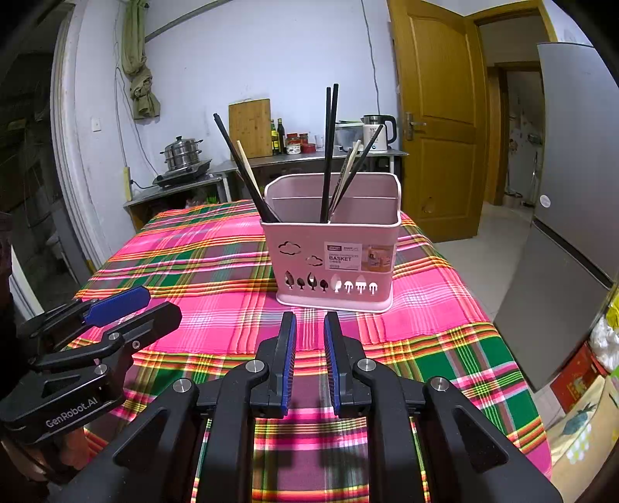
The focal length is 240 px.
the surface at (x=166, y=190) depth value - 1.23 meters.
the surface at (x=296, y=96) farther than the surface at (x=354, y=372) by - 1.33 meters.
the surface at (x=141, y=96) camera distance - 1.12 meters.
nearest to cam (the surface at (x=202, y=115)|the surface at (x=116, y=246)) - The surface at (x=116, y=246).
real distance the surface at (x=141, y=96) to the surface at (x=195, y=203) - 1.04 meters.
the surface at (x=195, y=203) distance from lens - 1.34 meters.
